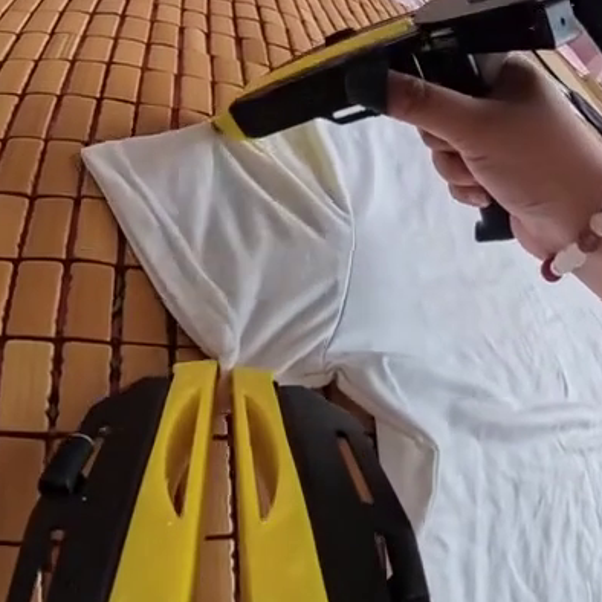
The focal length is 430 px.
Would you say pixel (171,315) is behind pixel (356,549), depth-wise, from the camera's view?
yes
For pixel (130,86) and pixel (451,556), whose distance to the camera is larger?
I'd go with pixel (130,86).
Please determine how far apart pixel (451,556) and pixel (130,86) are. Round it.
~32 centimetres
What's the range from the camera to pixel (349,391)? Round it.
It's roughly 20 centimetres from the lens.
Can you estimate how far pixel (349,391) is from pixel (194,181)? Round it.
13 centimetres
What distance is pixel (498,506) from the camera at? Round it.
Roughly 21 centimetres from the viewpoint.
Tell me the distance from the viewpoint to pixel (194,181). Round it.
The camera is 22 centimetres from pixel (194,181).
